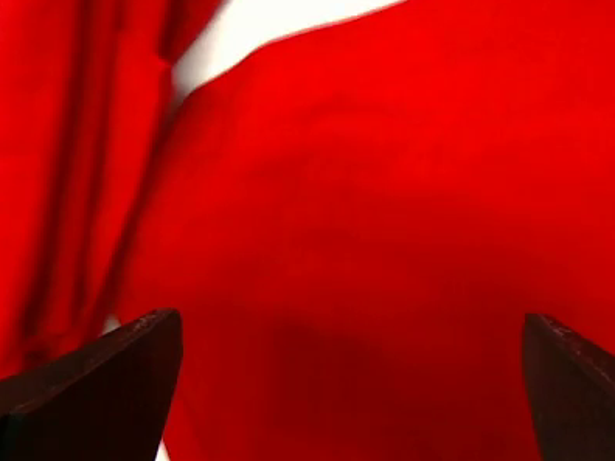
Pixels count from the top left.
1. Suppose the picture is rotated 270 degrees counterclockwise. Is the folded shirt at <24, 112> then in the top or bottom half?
top
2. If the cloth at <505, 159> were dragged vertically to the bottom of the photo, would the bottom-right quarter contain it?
yes
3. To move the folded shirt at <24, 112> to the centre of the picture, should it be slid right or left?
right
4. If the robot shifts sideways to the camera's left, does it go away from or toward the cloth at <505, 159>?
away from
